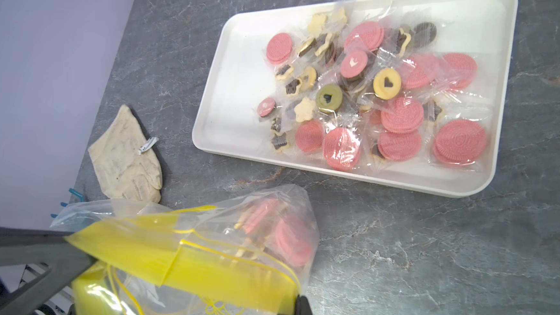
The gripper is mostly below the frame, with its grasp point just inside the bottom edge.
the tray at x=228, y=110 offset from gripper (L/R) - Left 0.107 m
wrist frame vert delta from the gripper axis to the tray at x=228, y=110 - Up 0.035 m
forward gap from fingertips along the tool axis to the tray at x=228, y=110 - 0.310 m
